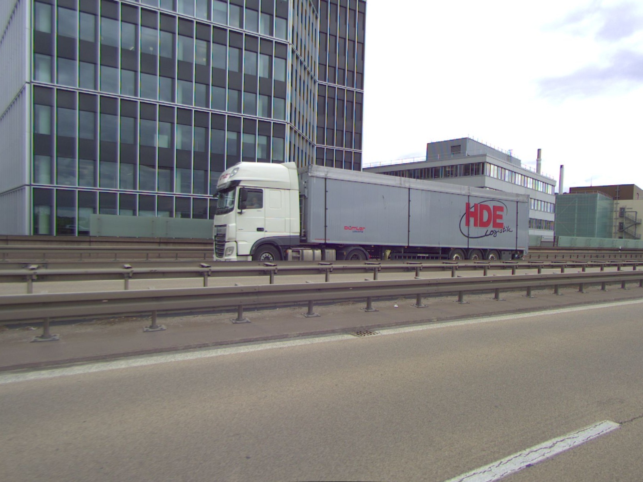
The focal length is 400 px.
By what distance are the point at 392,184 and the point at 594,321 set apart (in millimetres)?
10416

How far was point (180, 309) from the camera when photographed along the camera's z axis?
6848 mm

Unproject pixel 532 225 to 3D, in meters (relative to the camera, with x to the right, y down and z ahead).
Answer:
(11.88, -0.82, 21.72)

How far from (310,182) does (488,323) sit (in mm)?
9304

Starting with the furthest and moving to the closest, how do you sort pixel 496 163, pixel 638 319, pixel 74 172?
pixel 496 163 > pixel 74 172 > pixel 638 319

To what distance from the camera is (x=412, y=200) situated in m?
17.4

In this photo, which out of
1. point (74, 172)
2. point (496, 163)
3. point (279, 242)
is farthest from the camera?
point (496, 163)

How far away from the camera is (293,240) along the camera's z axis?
50.2 ft

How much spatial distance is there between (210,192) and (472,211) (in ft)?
95.7

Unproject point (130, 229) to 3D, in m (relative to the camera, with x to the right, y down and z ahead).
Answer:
(-9.38, -0.53, 19.97)

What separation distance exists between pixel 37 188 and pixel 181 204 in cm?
1175

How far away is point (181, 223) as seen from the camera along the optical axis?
21.1 m

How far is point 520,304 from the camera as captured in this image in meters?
9.02

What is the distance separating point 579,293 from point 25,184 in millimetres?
41469

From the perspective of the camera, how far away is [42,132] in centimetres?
3573

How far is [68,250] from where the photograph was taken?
18.7 metres

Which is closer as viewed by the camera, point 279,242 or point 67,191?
point 279,242

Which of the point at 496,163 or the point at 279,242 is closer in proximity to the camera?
the point at 279,242

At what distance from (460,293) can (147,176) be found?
36.4 metres

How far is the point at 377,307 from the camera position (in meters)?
7.91

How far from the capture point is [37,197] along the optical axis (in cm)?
3571

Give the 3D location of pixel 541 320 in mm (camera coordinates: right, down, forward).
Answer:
(4267, 1476, 7459)

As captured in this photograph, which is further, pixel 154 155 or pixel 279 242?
pixel 154 155
